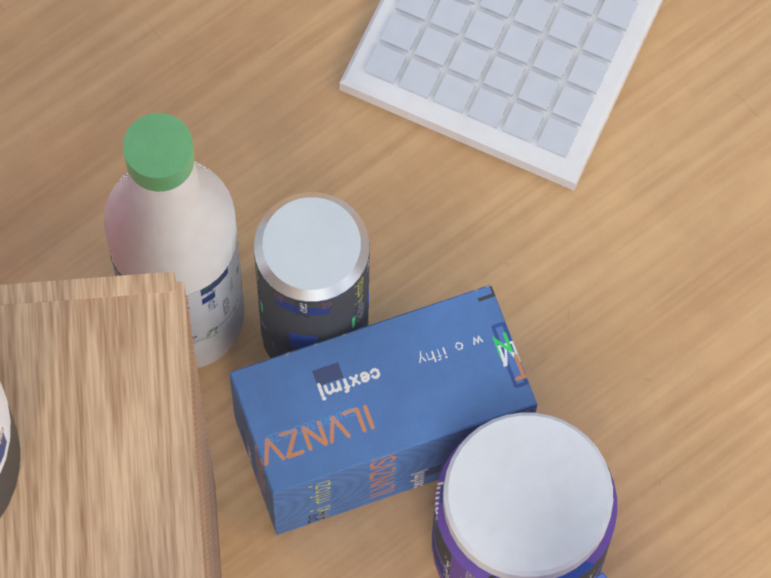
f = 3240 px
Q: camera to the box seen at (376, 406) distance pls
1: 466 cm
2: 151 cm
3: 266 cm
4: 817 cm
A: 2: 151 cm
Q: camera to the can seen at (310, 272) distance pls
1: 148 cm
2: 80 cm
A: 1: 148 cm
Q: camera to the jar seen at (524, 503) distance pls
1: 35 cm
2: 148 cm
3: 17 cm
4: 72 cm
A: 2: 148 cm
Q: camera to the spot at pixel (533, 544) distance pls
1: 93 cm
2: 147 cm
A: 2: 147 cm
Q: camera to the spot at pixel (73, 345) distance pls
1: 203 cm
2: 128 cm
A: 2: 128 cm
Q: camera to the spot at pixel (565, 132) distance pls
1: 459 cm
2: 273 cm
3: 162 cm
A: 3: 162 cm
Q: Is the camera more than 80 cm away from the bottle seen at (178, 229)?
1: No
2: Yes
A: 2: Yes
